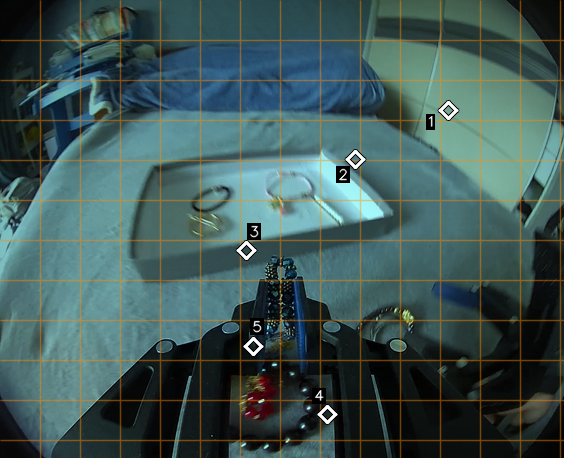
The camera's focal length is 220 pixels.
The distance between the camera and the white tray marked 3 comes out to 0.19 m.
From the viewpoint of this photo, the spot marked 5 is 0.07 m away.
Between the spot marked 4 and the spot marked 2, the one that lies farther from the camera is the spot marked 2.
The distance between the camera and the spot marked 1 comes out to 0.91 m.
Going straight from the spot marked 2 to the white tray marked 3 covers 0.39 m.
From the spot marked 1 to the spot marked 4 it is 1.58 m.
